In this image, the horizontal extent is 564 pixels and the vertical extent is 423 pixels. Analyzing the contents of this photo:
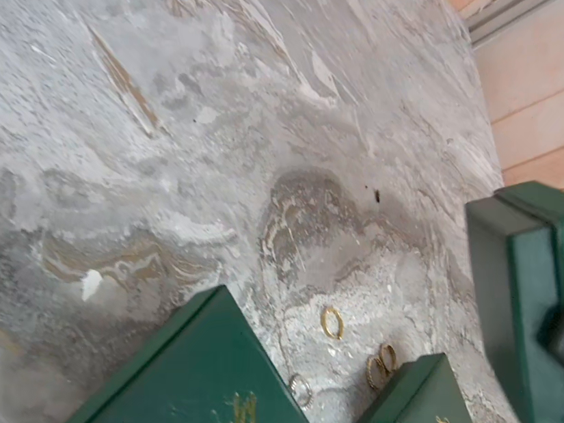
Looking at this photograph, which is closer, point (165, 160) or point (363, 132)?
point (165, 160)

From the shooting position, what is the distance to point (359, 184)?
1.176ft

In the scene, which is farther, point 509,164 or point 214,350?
point 509,164

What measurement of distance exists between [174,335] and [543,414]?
5.56 inches

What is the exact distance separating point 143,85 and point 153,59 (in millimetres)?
18

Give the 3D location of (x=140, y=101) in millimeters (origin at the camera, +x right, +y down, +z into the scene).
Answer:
(-68, -47, 227)

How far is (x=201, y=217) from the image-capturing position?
233 millimetres

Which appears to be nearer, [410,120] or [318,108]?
[318,108]

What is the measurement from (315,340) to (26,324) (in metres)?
0.161

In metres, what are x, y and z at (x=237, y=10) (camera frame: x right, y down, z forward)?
(-0.029, -0.114, 0.307)

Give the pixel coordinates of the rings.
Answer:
(332, 322)

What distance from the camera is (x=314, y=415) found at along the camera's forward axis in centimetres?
24.8

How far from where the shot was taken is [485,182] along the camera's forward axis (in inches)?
23.43

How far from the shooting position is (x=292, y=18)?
35.4 cm

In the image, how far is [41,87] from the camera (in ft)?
0.628

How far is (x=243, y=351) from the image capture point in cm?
17.9

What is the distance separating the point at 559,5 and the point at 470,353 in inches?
19.63

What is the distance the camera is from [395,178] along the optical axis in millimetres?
408
